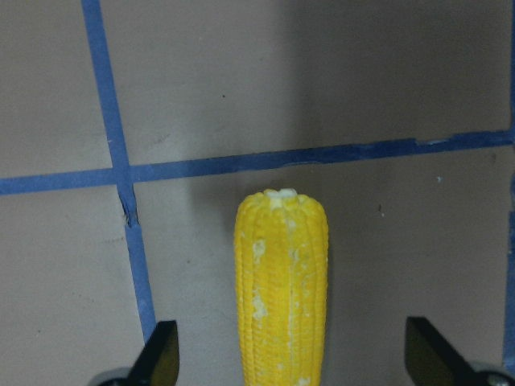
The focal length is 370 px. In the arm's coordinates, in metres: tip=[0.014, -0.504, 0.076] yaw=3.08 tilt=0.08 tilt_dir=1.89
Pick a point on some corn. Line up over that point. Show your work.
Corn: at (282, 241)
Spot straight below the gripper: (282, 296)
Offset right in the picture ≈ 0.000 m
Offset up in the picture ≈ 0.029 m
Picture right, in the arm's axes = (cos(yaw), sin(yaw)) = (cos(3.08), sin(3.08)) = (-0.998, 0.062)
Picture up, in the arm's axes = (-sin(yaw), cos(yaw)) = (-0.062, -0.998)
Move = offset right × picture right + offset up × picture up = 0.000 × (-0.998, 0.062) + 0.029 × (-0.062, -0.998) = (-0.002, -0.029) m
Goal = tip + move = (0.014, -0.504) + (-0.002, -0.029) = (0.012, -0.533) m
Length of the move = √((-0.002)² + (-0.029)²) = 0.029 m
Already lined up (within 0.02 m)? 0.029 ≥ 0.02, so no
